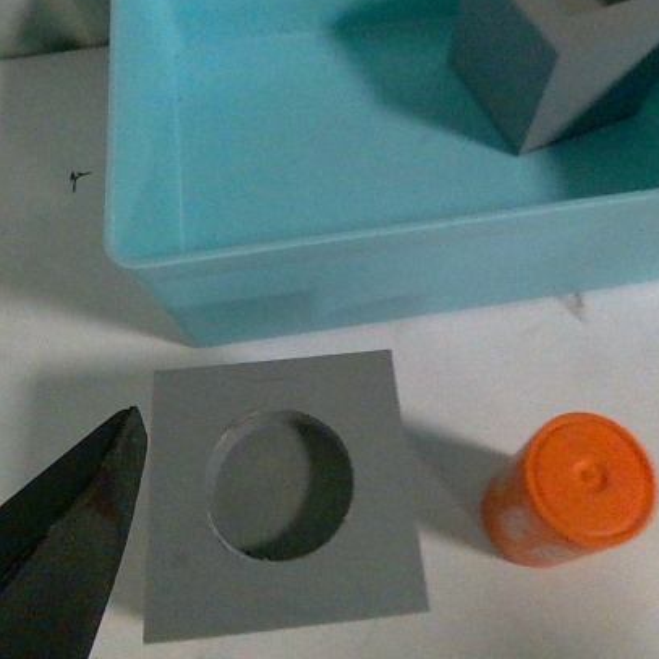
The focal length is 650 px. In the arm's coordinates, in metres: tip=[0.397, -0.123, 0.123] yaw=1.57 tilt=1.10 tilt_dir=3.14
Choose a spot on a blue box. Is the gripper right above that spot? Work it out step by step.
Blue box: pixel (467, 229)
Spot straight below the gripper: (353, 561)
Error right in the picture ≈ 0.043 m
Error up in the picture ≈ 0.114 m
Picture right, in the arm's axes = (cos(yaw), sin(yaw)) = (cos(1.57), sin(1.57)) = (0.001, 1.000)
Picture up, in the arm's axes = (-sin(yaw), cos(yaw)) = (-1.000, 0.001)
Move = error right × picture right + error up × picture up = 0.043 × (0.001, 1.000) + 0.114 × (-1.000, 0.001) = (-0.114, 0.043) m
New position = tip + move = (0.397, -0.123) + (-0.114, 0.043) = (0.283, -0.080) m
Length of the move = √((-0.114)² + 0.043²) = 0.122 m
Lined up (within 0.02 m)? 0.122 ≥ 0.02, so no
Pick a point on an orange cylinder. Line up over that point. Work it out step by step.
Orange cylinder: pixel (572, 489)
Spot straight below the gripper: (353, 561)
Error right in the picture ≈ 0.074 m
Error up in the picture ≈ 0.023 m
Picture right, in the arm's axes = (cos(yaw), sin(yaw)) = (cos(1.57), sin(1.57)) = (0.001, 1.000)
Picture up, in the arm's axes = (-sin(yaw), cos(yaw)) = (-1.000, 0.001)
Move = error right × picture right + error up × picture up = 0.074 × (0.001, 1.000) + 0.023 × (-1.000, 0.001) = (-0.023, 0.074) m
New position = tip + move = (0.397, -0.123) + (-0.023, 0.074) = (0.374, -0.049) m
Length of the move = √((-0.023)² + 0.074²) = 0.077 m
Lined up to begin with (within 0.02 m)? 0.077 ≥ 0.02, so no
